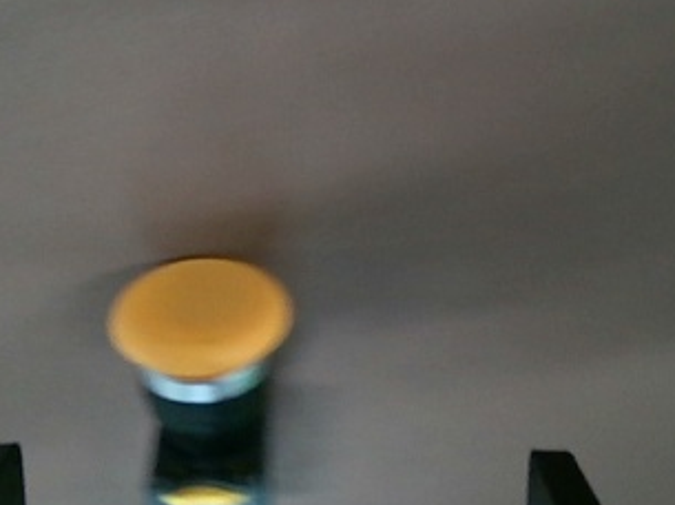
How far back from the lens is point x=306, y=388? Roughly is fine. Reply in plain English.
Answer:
Point x=306, y=388 has a depth from the camera of 9 inches.
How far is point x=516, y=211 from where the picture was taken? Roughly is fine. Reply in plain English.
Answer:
In this image, the depth of point x=516, y=211 is roughly 8 inches.
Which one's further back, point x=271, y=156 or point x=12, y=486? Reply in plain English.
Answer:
Of point x=271, y=156 and point x=12, y=486, the more remote from the camera is point x=271, y=156.
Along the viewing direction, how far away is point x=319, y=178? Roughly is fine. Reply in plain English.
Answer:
The distance between the lens and point x=319, y=178 is 8 inches.
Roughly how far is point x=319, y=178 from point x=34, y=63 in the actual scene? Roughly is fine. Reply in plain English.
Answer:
Measured point to point, point x=319, y=178 and point x=34, y=63 are 3 inches apart.
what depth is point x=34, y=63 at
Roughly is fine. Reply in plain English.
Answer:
The z-distance from the camera to point x=34, y=63 is 7 inches.
